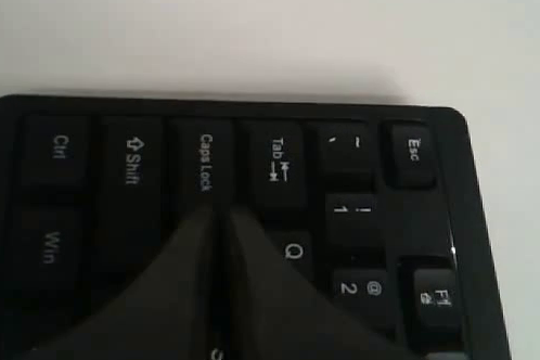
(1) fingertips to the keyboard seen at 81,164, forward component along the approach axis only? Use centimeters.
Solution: 2.1
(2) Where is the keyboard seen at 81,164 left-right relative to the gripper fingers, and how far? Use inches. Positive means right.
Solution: -1.3
